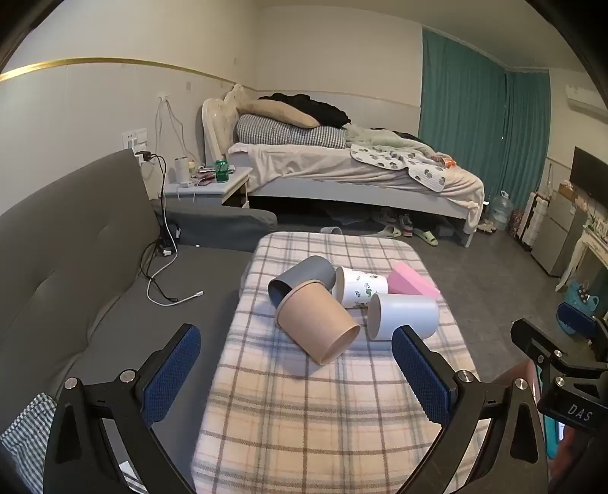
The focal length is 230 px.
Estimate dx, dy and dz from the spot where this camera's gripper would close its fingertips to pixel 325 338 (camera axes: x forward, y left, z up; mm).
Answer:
(132, -35, -56)

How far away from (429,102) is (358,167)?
2.109m

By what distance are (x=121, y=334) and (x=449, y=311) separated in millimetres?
814

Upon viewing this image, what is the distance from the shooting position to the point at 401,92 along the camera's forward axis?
2.150 m

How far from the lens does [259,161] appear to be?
1.444 metres

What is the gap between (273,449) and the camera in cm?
19.5

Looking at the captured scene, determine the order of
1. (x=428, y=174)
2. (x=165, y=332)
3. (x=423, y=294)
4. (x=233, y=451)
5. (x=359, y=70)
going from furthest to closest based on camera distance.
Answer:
(x=359, y=70)
(x=428, y=174)
(x=165, y=332)
(x=423, y=294)
(x=233, y=451)

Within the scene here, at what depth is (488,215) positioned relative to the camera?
216.9 centimetres

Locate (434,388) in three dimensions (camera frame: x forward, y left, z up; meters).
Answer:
(0.061, -0.048, -0.044)

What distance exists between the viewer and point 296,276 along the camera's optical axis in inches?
13.85

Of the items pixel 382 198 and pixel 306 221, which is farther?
pixel 306 221

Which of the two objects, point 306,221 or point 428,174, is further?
point 306,221

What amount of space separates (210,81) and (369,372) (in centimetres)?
190.8

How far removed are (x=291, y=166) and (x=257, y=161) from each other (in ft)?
0.756

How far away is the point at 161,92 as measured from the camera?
2.714 feet

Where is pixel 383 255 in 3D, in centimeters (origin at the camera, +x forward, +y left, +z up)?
(52.6, -20.9, 1.1)

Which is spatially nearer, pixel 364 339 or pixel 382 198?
pixel 364 339

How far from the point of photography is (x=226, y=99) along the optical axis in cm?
150.1

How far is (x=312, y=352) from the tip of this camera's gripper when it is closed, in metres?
0.166

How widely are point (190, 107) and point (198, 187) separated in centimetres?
63.0

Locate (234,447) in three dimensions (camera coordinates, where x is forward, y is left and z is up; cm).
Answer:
(19.2, 6.7, -20.8)

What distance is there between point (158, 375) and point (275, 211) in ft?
6.159

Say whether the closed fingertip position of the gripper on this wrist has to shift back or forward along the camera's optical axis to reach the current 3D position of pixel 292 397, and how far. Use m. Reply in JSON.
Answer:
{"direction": "forward", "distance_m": 0.124}

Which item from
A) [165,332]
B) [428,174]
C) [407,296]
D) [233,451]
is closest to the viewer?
[233,451]

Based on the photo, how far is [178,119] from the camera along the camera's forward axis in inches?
41.05

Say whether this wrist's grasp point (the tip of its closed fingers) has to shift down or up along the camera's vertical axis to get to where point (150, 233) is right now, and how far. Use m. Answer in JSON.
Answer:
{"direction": "up", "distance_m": 0.141}

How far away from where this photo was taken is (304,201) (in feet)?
6.298
